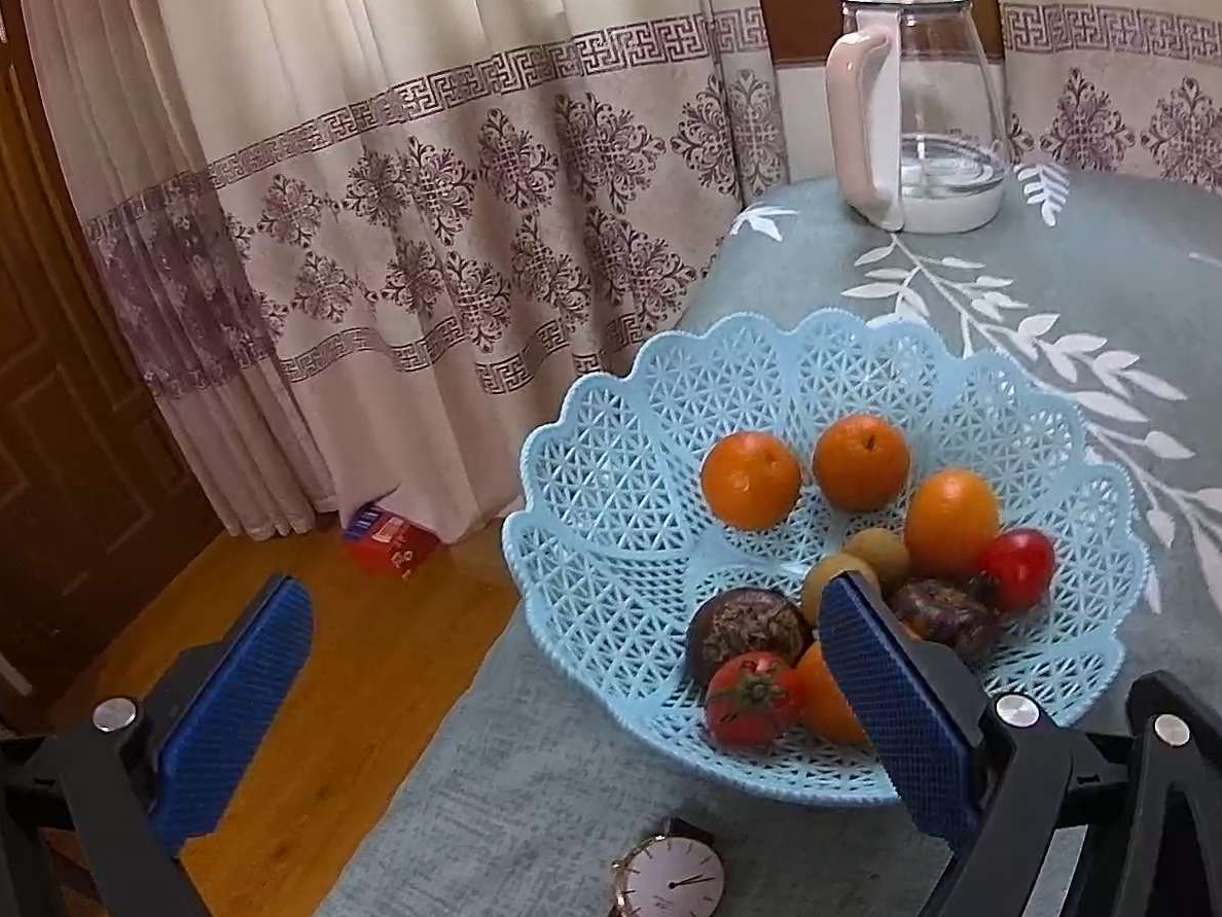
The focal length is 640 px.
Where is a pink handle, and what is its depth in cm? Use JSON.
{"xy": [855, 50], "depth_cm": 34.6}
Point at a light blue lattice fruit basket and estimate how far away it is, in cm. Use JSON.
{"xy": [615, 548], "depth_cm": 22.4}
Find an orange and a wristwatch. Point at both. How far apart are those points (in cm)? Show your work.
Orange: pixel (752, 473), depth ≈ 22.4 cm
Wristwatch: pixel (672, 878), depth ≈ 13.5 cm
Offset across the image ≈ 11.1 cm
Depth offset = 22.4 - 13.5 = 8.9 cm
Straight-line distance = √(offset across the image² + depth offset²) = √(11.1² + 8.9²) = 14.2 cm
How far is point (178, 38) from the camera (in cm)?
82.5
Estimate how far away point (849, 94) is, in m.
0.356
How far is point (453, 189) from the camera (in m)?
0.763
